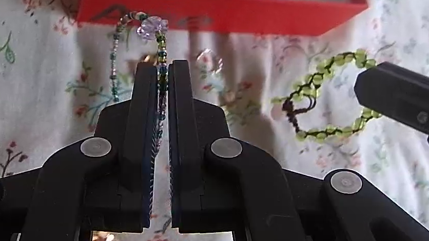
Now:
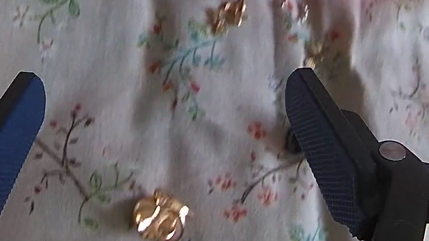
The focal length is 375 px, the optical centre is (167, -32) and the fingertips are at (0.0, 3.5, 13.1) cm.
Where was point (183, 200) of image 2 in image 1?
[109, 229]
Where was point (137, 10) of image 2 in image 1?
[66, 60]
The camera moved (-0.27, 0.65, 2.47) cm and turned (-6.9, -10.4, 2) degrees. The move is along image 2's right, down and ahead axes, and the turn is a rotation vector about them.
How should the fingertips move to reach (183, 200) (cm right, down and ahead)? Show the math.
In image 1: (109, 229)
Lens distortion: too large to triangulate
Depth ≈ 15.8 cm
Right of the camera ≈ 0.8 cm
Down from the camera ≈ 11.4 cm
From the fingertips = (right, down, depth) − fingertips = (0.8, 11.4, 15.8) − (0.0, 3.5, 13.1) = (0.8, 7.9, 2.7) cm
Between the fingers? no
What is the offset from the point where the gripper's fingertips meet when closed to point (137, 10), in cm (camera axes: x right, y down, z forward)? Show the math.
In image 1: (66, 60)
Lens distortion: small
Corrected for the turn = (66, 60) rotated by (6.9, 10.4, -2) degrees = (140, 13)
Disparity in x = 140 − 137 = 3 px, too small to triangulate
Depth ≈ 19.4 cm
Right of the camera = (x − centre x) × depth / focal length = (137 − 167) × 19.4 / 375 = -1.6 cm
Down from the camera = (y − centre y) × depth / focal length = (10 − (-32)) × 19.4 / 375 = 2.2 cm
From the fingertips = (right, down, depth) − fingertips = (-1.6, 2.2, 19.4) − (0.0, 3.5, 13.1) = (-1.6, -1.3, 6.3) cm
Between the fingers? no
